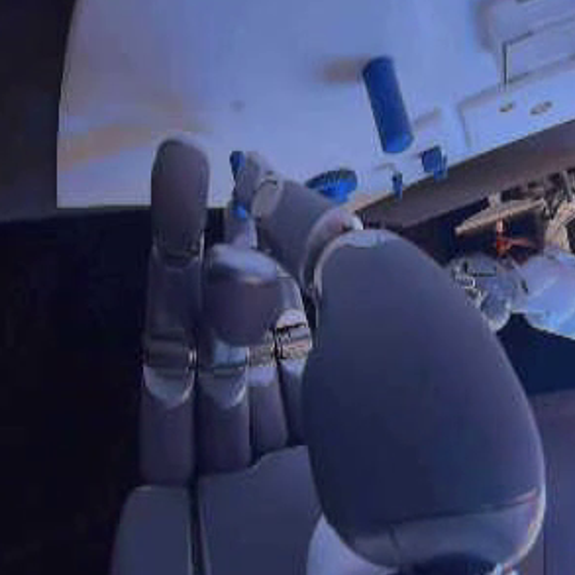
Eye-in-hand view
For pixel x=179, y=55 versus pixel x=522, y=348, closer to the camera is pixel x=179, y=55.
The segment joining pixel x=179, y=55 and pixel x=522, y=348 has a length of 281.7 cm.
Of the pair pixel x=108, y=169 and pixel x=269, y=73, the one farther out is pixel x=108, y=169.
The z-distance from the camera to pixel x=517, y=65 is 9.1 cm.
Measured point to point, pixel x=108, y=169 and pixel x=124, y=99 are 5.7 cm apart.
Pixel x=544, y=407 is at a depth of 155.3 cm.
